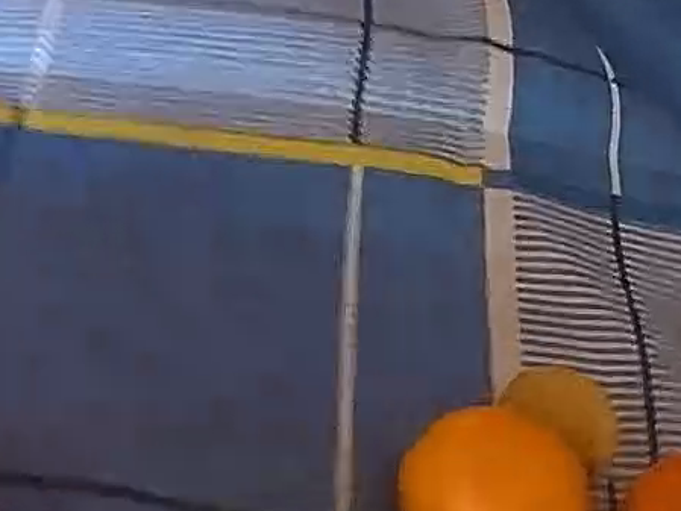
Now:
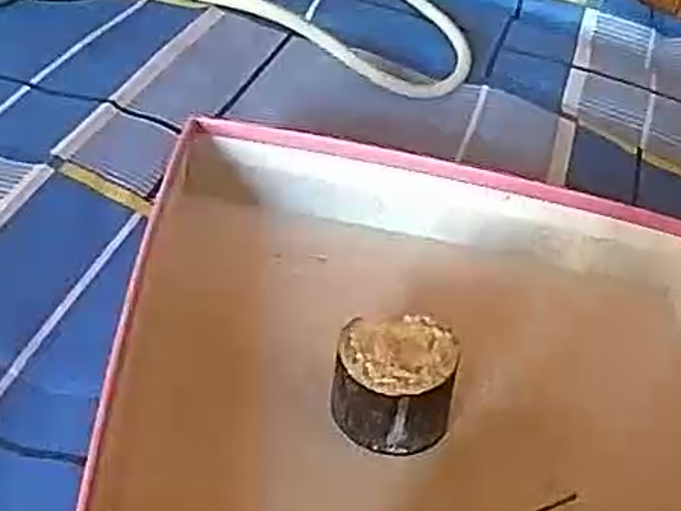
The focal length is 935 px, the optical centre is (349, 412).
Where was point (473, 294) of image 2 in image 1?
out of view
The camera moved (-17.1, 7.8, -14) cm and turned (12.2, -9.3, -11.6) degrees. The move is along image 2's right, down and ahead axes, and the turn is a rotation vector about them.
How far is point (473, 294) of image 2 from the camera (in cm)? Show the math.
Same point in image 1: out of view, so can't triangulate
Depth ≈ 30.3 cm
